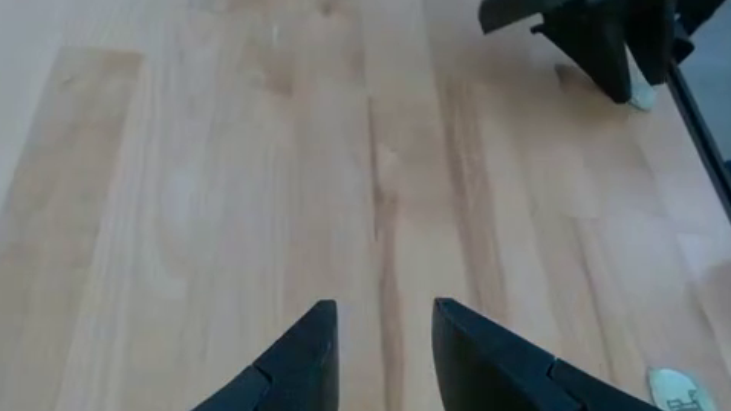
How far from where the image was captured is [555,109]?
0.345m

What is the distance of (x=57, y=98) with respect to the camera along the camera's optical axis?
26.7 centimetres

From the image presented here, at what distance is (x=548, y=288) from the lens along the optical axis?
26.8 centimetres

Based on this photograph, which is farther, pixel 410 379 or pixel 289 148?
pixel 289 148

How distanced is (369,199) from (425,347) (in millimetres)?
85

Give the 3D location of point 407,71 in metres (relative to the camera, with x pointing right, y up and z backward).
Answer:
(0.027, 0.089, -0.335)

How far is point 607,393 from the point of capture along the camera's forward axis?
0.065 m

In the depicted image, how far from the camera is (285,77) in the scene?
1.018 ft

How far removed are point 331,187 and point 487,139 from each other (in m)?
0.109

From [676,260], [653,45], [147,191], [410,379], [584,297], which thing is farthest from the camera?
[653,45]

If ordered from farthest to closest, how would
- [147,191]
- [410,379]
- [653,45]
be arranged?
[653,45] > [147,191] > [410,379]

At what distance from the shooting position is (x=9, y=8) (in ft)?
0.964

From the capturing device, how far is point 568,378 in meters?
0.070

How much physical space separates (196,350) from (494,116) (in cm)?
23.1

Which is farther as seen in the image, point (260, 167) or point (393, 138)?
point (393, 138)

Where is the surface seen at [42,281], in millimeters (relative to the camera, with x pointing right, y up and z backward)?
(-147, -35, -213)

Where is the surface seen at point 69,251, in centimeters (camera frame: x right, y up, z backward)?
(-14.0, -2.2, -22.4)

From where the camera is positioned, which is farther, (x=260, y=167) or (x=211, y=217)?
(x=260, y=167)

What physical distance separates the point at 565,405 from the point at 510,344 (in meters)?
0.020

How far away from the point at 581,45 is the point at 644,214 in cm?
11.8

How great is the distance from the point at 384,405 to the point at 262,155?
0.481ft

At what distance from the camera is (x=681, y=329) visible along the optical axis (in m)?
0.272

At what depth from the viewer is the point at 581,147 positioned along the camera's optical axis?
331 mm
